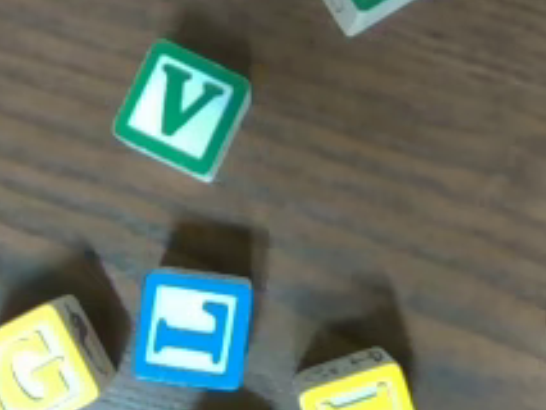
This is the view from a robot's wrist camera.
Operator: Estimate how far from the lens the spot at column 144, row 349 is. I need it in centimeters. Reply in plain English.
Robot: Looks like 23.1 cm.
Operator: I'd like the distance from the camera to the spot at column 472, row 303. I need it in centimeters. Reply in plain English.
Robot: The depth is 26.5 cm.
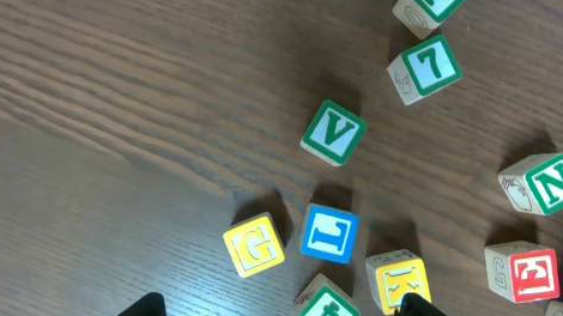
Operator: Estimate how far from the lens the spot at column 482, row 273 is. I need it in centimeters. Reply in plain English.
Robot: Looks like 26.4 cm.
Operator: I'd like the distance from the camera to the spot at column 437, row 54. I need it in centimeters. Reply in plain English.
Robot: The depth is 24.1 cm.
